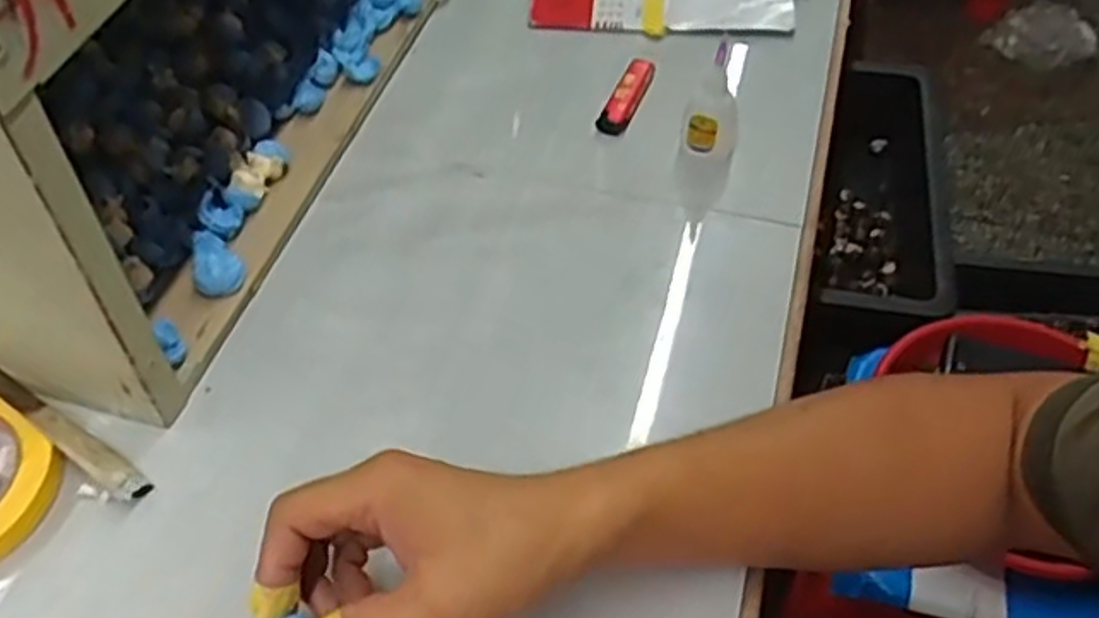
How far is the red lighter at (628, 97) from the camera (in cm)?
69.3
